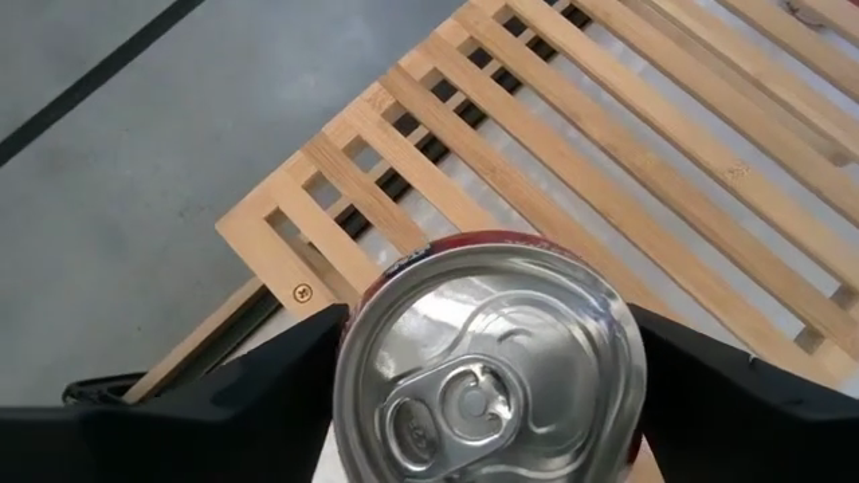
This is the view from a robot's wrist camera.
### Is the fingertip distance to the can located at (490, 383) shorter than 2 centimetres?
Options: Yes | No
No

